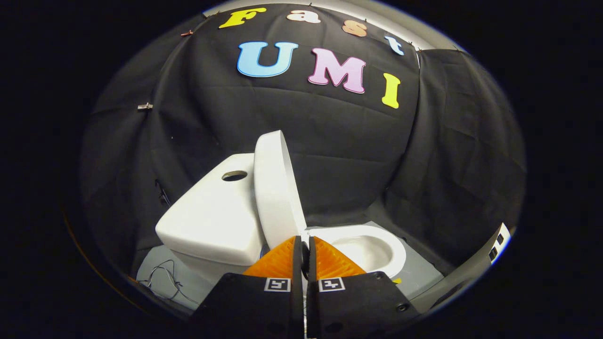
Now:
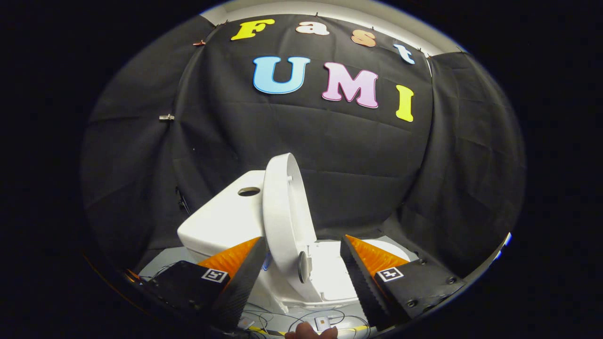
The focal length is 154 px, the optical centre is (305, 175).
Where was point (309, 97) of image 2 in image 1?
[294, 81]
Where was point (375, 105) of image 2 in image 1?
[361, 91]
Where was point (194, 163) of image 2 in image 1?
[174, 152]
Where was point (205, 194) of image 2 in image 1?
[184, 183]
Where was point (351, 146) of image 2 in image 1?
[336, 130]
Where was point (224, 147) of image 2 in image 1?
[204, 134]
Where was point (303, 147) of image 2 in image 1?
[288, 130]
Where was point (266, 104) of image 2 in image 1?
[249, 88]
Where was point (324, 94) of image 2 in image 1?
[310, 78]
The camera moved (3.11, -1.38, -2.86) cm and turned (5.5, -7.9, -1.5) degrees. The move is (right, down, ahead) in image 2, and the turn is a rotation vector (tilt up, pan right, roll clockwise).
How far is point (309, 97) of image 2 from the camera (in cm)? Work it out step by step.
Match in image 1: (294, 81)
Lens distortion: too large to triangulate
Depth: about 71.6 cm
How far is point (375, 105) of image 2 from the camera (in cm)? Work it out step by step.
Match in image 1: (361, 91)
Lens distortion: too large to triangulate
Depth: about 75.9 cm
